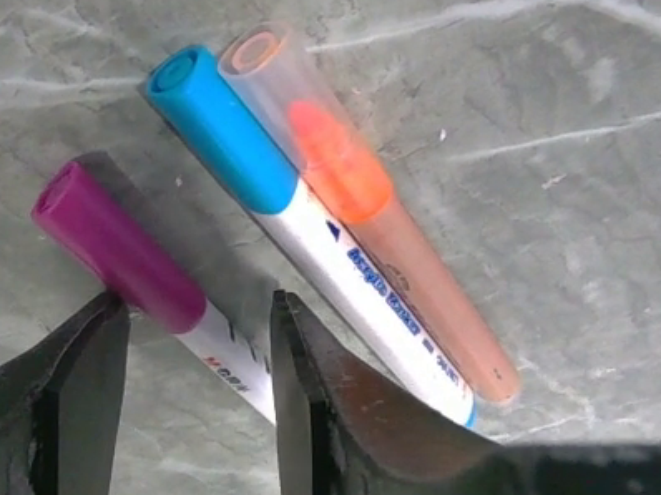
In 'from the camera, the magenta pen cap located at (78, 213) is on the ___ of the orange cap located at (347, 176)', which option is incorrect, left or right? right
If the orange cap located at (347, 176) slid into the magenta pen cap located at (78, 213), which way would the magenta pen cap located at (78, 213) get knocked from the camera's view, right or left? left
